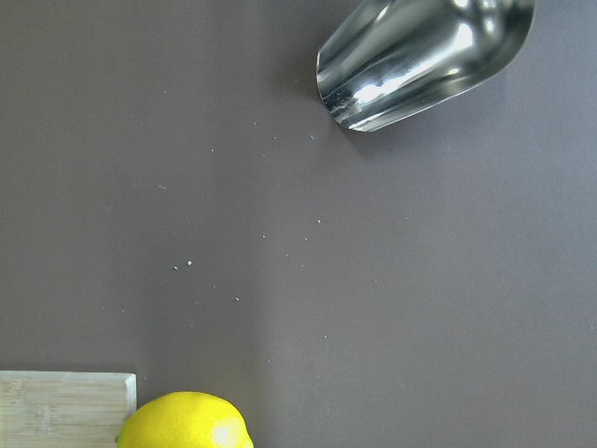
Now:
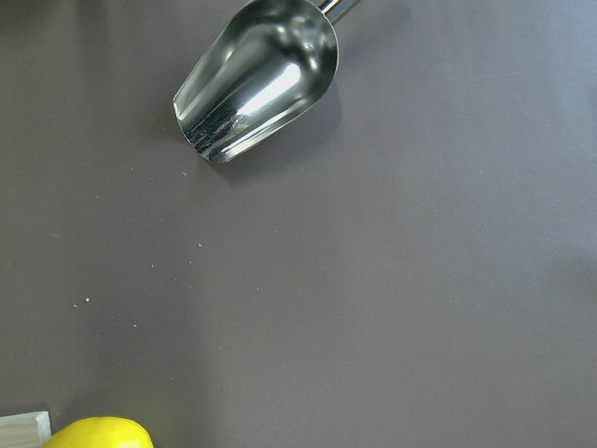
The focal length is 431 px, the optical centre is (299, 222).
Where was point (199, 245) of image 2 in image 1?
[317, 222]
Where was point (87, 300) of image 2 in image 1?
[189, 263]
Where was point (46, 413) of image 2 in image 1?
[134, 375]
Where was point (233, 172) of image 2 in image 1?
[368, 142]
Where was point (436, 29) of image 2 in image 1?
out of view
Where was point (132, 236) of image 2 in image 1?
[246, 200]
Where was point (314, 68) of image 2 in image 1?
[491, 31]
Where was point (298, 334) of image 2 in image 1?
[415, 336]
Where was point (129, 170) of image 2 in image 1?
[250, 125]
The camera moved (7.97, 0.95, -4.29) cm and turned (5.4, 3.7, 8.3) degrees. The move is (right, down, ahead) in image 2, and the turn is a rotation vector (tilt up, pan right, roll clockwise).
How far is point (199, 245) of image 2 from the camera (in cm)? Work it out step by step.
Match in image 1: (317, 222)
Lens distortion: small
Corrected for the turn = (317, 222) rotated by (-5.4, -3.7, -8.3) degrees = (292, 262)
Disparity in x = 292 - 199 = 93 px
Pixels from centre = 292 - 299 = -7 px
Depth = (focal length * move right - pixels from centre * move ahead) / disparity = (431 * 7.97 - (-7) * (-4.29)) / 93 = (3435.07 - 30.03) / 93 = 3405.04 / 93 = 36.6 cm
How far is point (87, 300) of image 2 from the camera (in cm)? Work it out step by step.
Match in image 1: (189, 263)
Lens distortion: small
Corrected for the turn = (189, 263) rotated by (-5.4, -3.7, -8.3) degrees = (167, 324)
Disparity in x = 167 - 87 = 80 px
Pixels from centre = 167 - 299 = -132 px
Depth = (focal length * move right - pixels from centre * move ahead) / disparity = (431 * 7.97 - (-132) * (-4.29)) / 80 = (3435.07 - 566.28) / 80 = 2868.79 / 80 = 35.9 cm
